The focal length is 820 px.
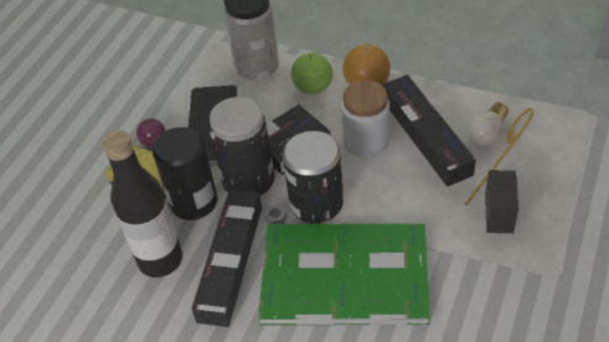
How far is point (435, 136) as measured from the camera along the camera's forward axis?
114.1cm

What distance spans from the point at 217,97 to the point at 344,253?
1.157 ft

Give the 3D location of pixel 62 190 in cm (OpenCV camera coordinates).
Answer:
(-33.9, 2.7, 117.8)

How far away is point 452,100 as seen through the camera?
4.047 ft

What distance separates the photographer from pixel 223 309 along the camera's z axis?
989mm

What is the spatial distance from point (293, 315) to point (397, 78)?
0.411 m

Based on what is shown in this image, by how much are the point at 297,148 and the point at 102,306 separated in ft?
1.034

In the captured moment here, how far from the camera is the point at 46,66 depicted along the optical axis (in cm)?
134.9

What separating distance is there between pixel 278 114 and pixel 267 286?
31.1 cm

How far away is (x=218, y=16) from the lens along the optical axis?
2501 mm

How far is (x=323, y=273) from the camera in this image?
103.7 centimetres

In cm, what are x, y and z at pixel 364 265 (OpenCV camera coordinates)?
(7.5, 12.0, 103.9)

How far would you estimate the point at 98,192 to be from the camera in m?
1.170

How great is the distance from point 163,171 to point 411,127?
1.171 feet

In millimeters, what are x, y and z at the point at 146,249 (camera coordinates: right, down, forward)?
(-193, 97, 1023)

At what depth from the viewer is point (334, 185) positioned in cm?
105.6

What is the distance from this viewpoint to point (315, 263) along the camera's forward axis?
1.047 m
